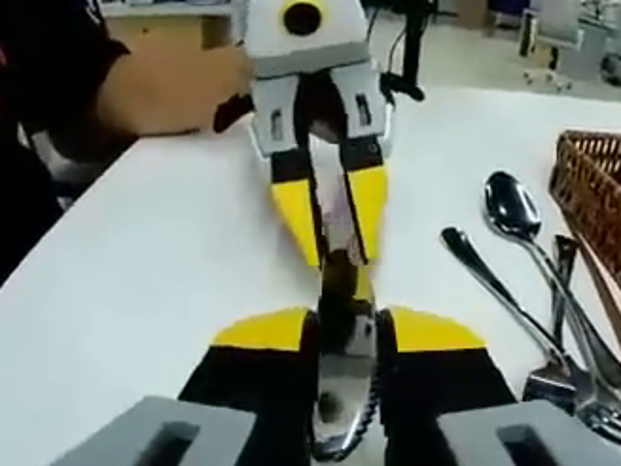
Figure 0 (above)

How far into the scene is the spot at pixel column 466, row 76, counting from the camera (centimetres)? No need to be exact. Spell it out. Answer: Three hundred forty-nine centimetres.
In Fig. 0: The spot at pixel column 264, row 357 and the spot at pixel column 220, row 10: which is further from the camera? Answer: The spot at pixel column 220, row 10.
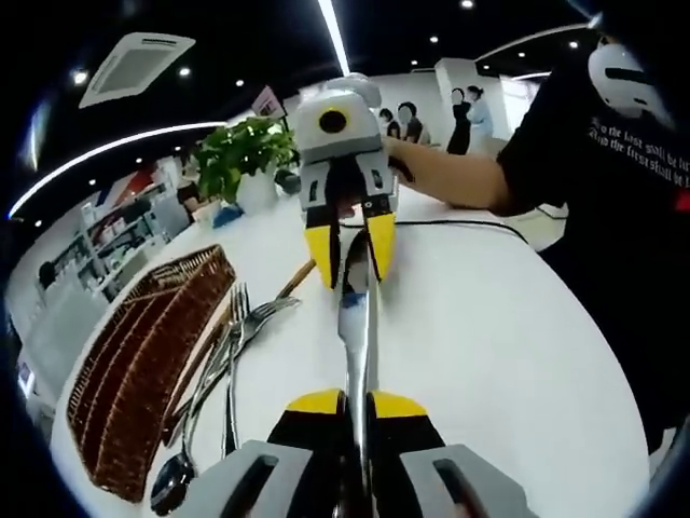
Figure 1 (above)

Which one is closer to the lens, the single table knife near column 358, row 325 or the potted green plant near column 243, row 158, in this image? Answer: The single table knife.
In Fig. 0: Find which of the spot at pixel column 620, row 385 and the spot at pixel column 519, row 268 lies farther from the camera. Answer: The spot at pixel column 519, row 268.
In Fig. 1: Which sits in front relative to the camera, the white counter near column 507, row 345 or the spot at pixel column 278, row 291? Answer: The white counter near column 507, row 345.
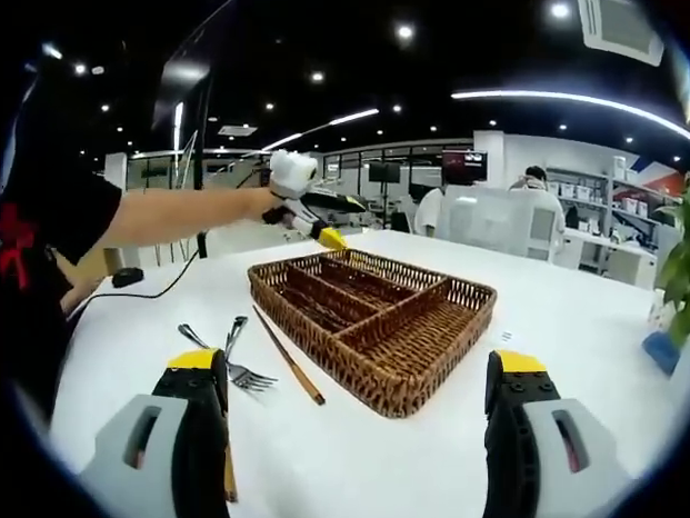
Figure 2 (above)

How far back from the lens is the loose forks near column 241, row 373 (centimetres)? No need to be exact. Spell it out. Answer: Twenty-two centimetres.
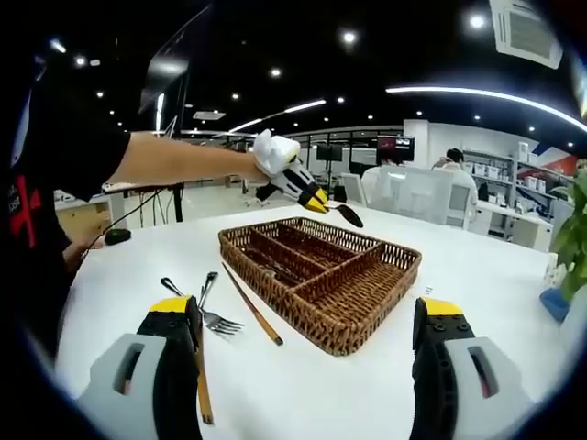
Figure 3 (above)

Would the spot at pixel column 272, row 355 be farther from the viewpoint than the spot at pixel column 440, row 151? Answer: No.
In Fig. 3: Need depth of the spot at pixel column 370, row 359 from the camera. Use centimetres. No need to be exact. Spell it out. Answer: Seventeen centimetres.
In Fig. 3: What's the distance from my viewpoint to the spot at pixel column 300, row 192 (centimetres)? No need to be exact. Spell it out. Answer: Thirty-nine centimetres.
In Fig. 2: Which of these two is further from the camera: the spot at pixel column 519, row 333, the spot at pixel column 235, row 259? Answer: The spot at pixel column 235, row 259.
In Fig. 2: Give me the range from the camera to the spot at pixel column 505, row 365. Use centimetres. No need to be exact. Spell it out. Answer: Eight centimetres.
